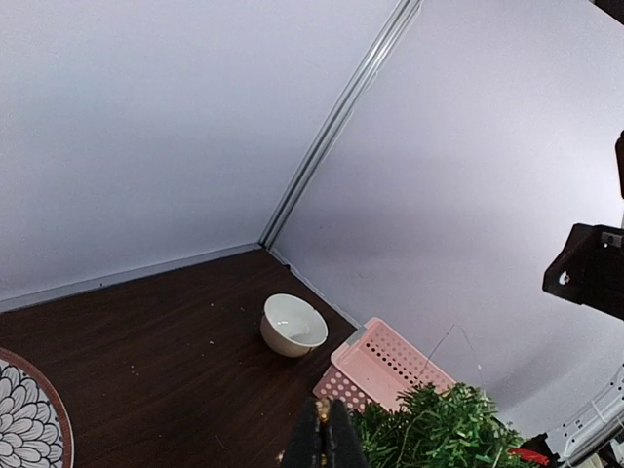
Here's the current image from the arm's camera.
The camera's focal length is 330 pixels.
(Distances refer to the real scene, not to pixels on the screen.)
Straight-line distance, the spot at 483,301 to the spot at 447,209: 216 millimetres.
When the spot at 208,287 and the spot at 171,453 are compared by distance to the camera, the closer is the spot at 171,453.
The spot at 483,301 is at a depth of 646 millimetres.
The range offset of the spot at 559,324 beyond the spot at 248,76 is 109 millimetres.
Measured point to point, the spot at 248,76 and the spot at 317,306 are 481 millimetres apart.
From the lens, the spot at 317,306 is about 708 millimetres away.
